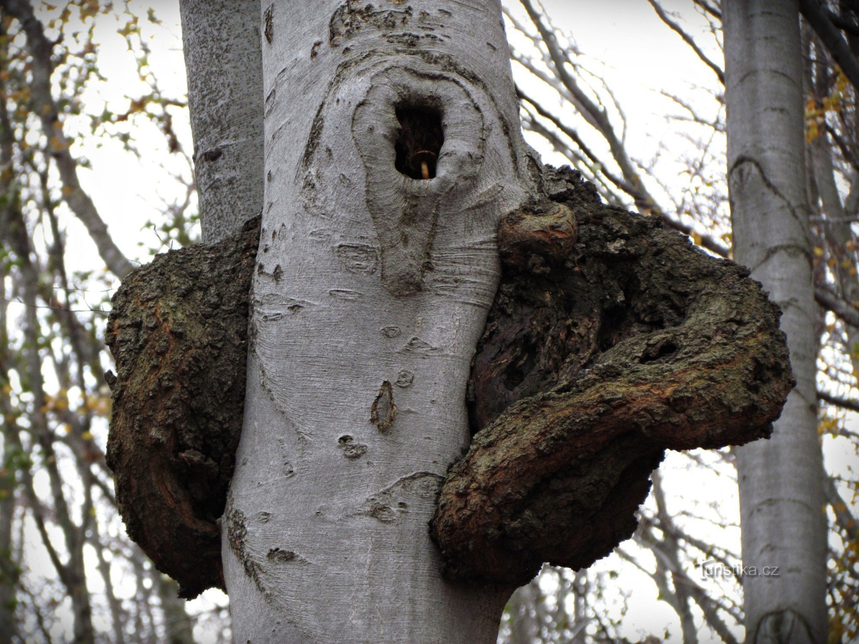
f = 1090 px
- range to the small hole in burl @ (418, 140): 1.4 m.
- distance between the small hole in burl @ (418, 140) and point (145, 479): 0.5 m.
- estimated depth of point (247, 390): 1.3 m.
- depth to point (329, 113): 1.4 m.
- point (145, 479) distance from lens: 1.3 m.
